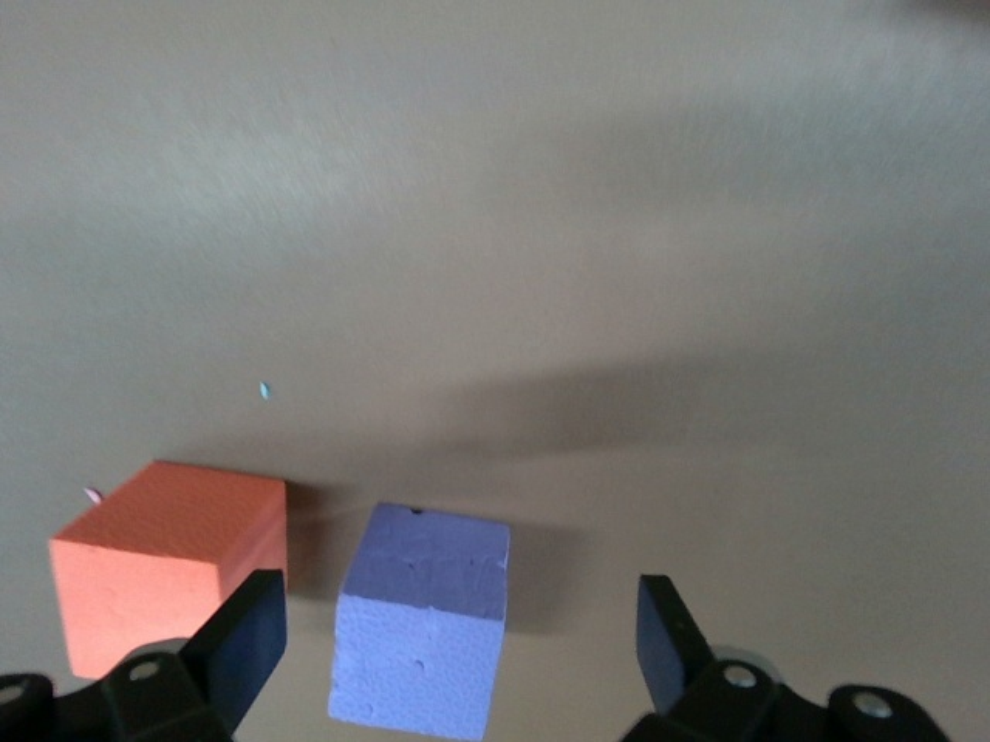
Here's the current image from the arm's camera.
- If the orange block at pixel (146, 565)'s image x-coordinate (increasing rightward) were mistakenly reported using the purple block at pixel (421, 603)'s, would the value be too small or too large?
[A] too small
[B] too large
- [B]
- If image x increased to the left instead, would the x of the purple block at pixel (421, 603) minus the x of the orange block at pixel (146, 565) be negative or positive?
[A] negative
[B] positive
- [A]
